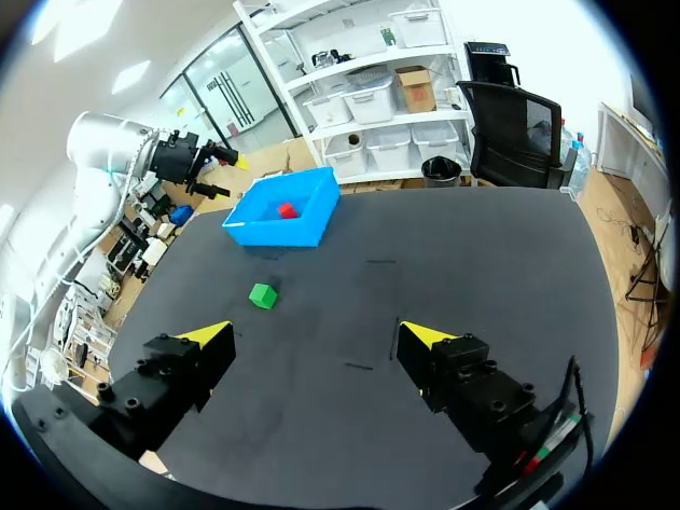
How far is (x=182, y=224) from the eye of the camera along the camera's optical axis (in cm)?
277.7

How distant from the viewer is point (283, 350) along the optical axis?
0.30 metres

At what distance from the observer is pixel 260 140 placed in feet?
11.21

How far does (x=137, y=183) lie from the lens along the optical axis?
104.87 inches

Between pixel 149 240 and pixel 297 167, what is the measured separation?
2.08 metres

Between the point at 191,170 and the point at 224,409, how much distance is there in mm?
410

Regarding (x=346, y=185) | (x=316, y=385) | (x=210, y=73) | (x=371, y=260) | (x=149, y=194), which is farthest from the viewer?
(x=149, y=194)

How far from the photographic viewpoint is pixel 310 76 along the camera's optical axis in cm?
107.1

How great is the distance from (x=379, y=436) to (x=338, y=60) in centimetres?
171.0

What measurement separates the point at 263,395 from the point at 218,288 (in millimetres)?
266

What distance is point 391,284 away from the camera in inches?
12.42

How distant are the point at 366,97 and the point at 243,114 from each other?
3.06m

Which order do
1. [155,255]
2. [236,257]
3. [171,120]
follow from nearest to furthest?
1. [236,257]
2. [155,255]
3. [171,120]

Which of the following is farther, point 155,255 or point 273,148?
point 273,148

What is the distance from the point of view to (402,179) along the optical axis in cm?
155.5

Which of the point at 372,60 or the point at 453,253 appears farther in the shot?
the point at 372,60

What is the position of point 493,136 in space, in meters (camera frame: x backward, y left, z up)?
(-0.716, -0.668, 0.495)

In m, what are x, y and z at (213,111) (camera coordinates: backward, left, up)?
(-2.998, 2.206, 2.548)

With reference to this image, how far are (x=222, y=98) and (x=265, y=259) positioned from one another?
157.04 inches

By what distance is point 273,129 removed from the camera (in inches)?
127.84

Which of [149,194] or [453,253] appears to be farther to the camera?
[149,194]

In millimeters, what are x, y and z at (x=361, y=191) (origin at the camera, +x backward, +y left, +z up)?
(-1651, -164, 472)

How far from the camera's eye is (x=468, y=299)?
0.26 metres
